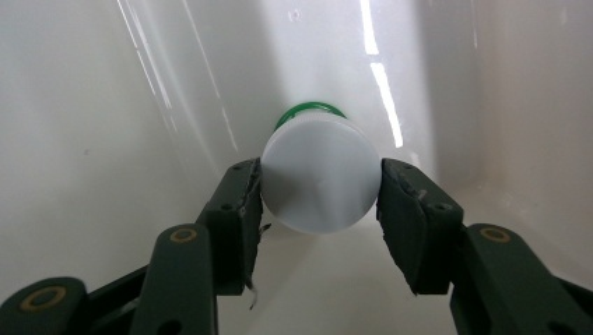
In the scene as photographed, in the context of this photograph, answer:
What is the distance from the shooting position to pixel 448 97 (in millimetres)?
143

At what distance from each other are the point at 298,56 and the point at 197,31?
47 millimetres

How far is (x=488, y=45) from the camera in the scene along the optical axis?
0.441ft

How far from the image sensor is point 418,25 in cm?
13.4

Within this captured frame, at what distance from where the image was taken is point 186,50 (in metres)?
0.14

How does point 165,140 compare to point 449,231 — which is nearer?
point 449,231

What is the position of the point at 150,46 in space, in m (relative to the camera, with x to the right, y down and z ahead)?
(-0.067, -0.056, 0.140)

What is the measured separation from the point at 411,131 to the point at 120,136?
14.1 centimetres

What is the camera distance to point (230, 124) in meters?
0.15

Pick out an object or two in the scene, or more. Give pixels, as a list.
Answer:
- small white-capped bottle (320,182)

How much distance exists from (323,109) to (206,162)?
6.6 cm

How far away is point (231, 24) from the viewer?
137 mm

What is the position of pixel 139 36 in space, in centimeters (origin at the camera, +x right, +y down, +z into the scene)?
(-7.2, -6.0, 13.9)

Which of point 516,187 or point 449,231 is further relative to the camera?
point 516,187

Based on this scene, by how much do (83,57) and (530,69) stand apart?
0.20 metres

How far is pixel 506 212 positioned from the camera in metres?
0.15

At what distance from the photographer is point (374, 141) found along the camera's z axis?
0.15 meters

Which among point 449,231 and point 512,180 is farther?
point 512,180
